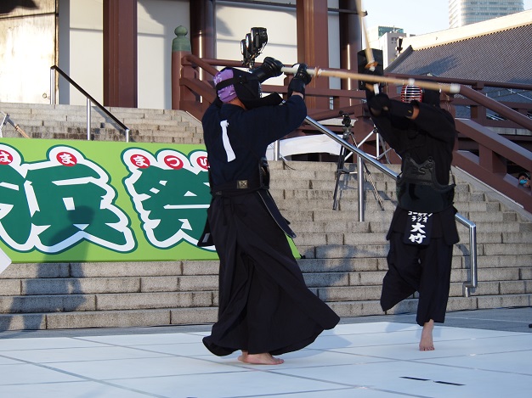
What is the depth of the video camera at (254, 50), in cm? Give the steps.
Endpoints: (265, 27), (243, 66)
Physical span: about 30.5 cm
Span in pixels = sqrt((265 - 243)^2 + (66 - 27)^2) = 45 px
Focal length: about 900 px
Distance from the camera = focal length * physical span / span in pixels = 900 * 30.5 / 45 = 610.0 cm
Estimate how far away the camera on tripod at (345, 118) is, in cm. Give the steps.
Endpoints: (342, 110), (346, 127)
Physical span: about 24.4 cm
Span in pixels = sqrt((346 - 342)^2 + (127 - 110)^2) = 17 px
Distance from the camera = focal length * physical span / span in pixels = 900 * 24.4 / 17 = 1291.8 cm
